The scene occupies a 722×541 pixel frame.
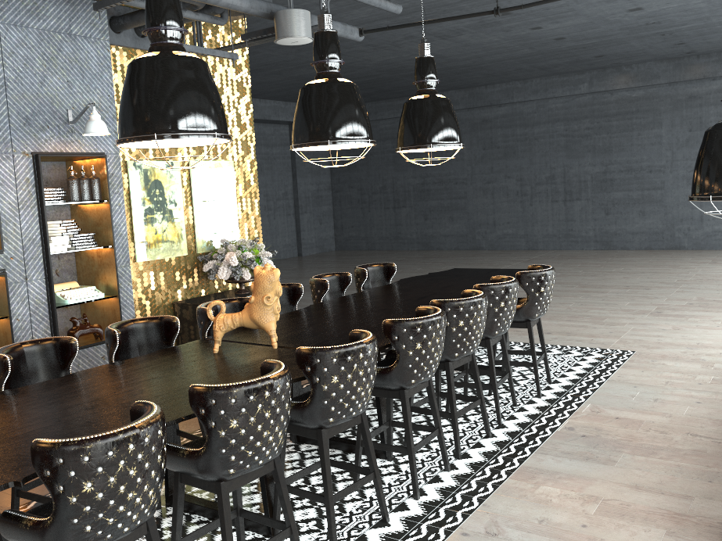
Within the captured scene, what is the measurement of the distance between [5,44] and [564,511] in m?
5.67

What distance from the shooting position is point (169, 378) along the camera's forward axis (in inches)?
146

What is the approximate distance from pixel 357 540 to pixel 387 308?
2073mm

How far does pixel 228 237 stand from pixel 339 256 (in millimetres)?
11250

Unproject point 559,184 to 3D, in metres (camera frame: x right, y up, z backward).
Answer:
(4.99, 2.17, -17.43)

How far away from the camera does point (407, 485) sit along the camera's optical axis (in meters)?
4.36

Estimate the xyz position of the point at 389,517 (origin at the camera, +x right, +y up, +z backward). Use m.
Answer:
(0.16, -1.38, -3.91)

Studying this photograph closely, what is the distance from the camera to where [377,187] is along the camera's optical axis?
2044 centimetres

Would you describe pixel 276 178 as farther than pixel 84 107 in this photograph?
Yes

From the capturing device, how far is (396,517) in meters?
3.96

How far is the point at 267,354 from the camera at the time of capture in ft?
13.5

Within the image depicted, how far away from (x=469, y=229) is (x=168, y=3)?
15893 millimetres

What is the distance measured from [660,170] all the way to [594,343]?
392 inches

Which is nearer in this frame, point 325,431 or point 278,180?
point 325,431

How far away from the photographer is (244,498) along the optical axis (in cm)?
432

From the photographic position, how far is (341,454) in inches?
194

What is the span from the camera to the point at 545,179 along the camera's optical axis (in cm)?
1761

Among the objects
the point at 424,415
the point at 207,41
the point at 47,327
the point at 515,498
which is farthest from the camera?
the point at 207,41

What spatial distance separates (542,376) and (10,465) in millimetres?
4993

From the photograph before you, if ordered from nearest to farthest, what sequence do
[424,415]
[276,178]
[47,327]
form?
[424,415]
[47,327]
[276,178]

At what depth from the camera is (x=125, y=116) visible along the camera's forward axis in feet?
11.6

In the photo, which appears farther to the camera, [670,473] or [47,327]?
[47,327]

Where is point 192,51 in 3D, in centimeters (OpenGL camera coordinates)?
(-160, 207, -651)
